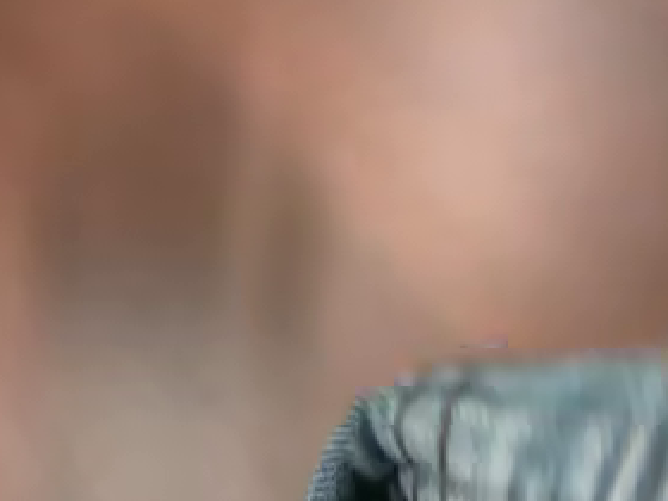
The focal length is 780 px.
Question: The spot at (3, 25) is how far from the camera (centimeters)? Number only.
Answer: 36.9

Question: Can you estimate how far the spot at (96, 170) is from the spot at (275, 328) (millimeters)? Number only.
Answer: 112

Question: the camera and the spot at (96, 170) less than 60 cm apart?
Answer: Yes

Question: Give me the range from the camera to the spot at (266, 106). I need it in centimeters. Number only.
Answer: 28.7

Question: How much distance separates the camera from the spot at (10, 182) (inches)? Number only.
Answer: 13.6

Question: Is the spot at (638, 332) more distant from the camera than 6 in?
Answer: Yes

